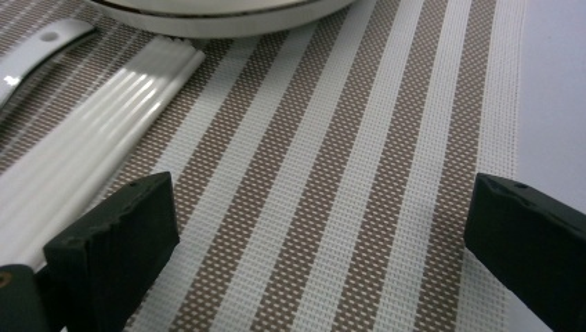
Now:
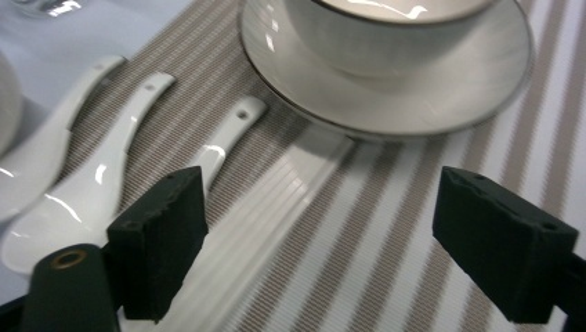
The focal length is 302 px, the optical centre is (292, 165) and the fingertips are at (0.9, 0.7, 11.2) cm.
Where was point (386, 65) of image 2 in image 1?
out of view
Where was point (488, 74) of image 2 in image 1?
out of view
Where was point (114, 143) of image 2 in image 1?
out of view
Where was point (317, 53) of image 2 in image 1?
out of view
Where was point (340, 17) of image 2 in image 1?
out of view
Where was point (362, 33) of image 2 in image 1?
out of view
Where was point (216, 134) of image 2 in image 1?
[6, 62]
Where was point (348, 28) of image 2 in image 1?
out of view
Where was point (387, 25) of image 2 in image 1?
out of view
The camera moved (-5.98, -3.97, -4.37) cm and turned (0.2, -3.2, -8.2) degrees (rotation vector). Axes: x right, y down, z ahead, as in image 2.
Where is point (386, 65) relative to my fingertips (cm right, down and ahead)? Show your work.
Match in image 1: out of view, so can't triangulate
Estimated depth ≈ 14.8 cm
Right of the camera = (x − centre x) × depth ÷ focal length = (386 − 292) × 14.8 ÷ 302 = 4.6 cm
Down from the camera = (y − centre y) × depth ÷ focal length = (65 − 165) × 14.8 ÷ 302 = -4.9 cm
Offset = (right, down, depth) − fingertips = (4.6, -4.9, 14.8) − (0.9, 0.7, 11.2) = (3.7, -5.6, 3.6) cm
Would closing now pinch that exact spot? no
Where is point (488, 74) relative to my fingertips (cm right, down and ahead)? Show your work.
Match in image 1: out of view, so can't triangulate
Estimated depth ≈ 18.8 cm
Right of the camera ≈ 12.4 cm
Down from the camera ≈ -5.8 cm
Offset = (right, down, depth) − fingertips = (12.4, -5.8, 18.8) − (0.9, 0.7, 11.2) = (11.5, -6.5, 7.6) cm
Would closing now pinch that exact spot? no
